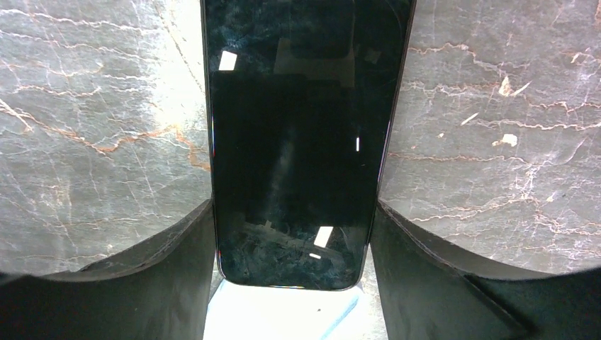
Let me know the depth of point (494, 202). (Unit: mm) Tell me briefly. From the lens, point (494, 202) is about 154 mm away.
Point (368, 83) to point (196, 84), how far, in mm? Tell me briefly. Point (368, 83) and point (196, 84) are 68 mm apart.
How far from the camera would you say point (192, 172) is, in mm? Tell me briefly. Relative to the camera, point (192, 172) sits at a depth of 143 mm.
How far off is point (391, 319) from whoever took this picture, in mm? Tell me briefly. The camera is separated from point (391, 319) by 112 mm.
